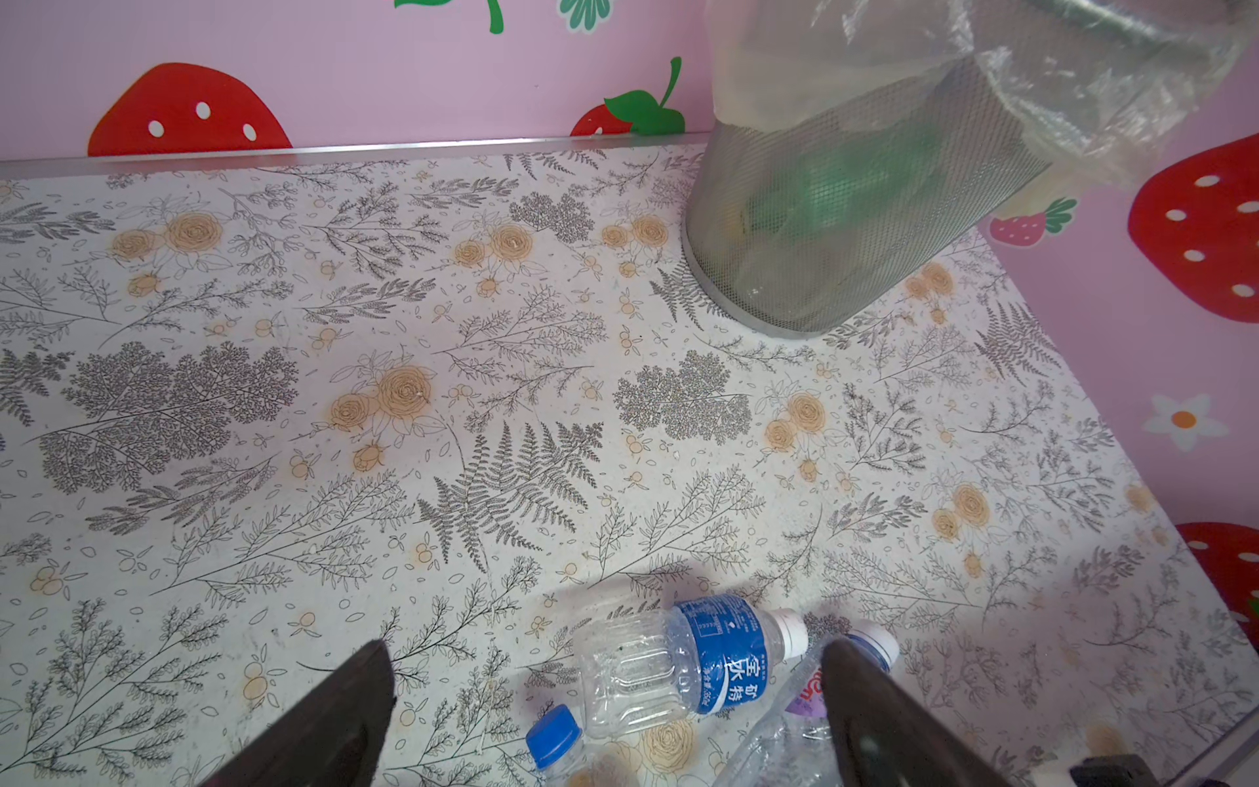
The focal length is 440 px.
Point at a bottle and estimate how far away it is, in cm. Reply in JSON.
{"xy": [684, 660], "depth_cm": 26.7}
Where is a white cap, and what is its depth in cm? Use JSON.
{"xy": [793, 629], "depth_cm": 30.0}
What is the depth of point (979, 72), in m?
0.218
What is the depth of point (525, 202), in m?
0.444
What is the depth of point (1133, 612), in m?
0.407
